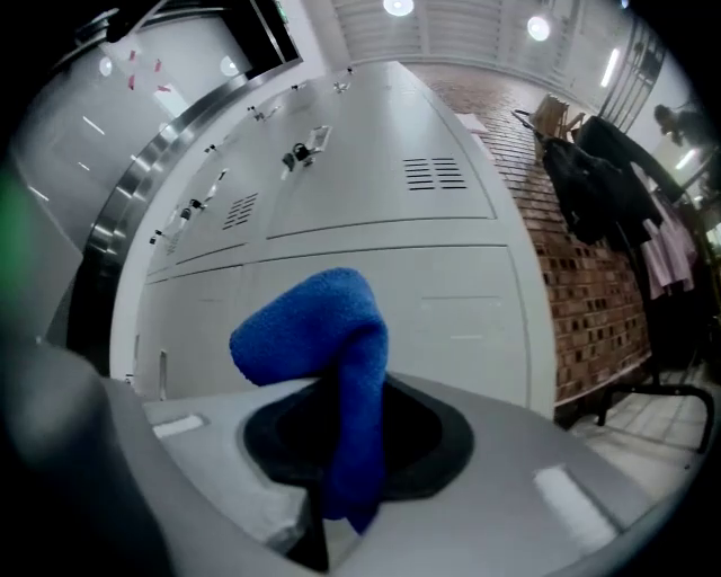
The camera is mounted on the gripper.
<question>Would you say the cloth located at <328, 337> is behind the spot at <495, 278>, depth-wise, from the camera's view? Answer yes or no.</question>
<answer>no</answer>
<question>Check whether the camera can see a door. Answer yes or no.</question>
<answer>yes</answer>
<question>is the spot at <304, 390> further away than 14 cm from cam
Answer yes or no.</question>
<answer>no</answer>
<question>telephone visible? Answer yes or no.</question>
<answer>no</answer>
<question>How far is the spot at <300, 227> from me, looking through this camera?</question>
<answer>approximately 18.5 cm</answer>
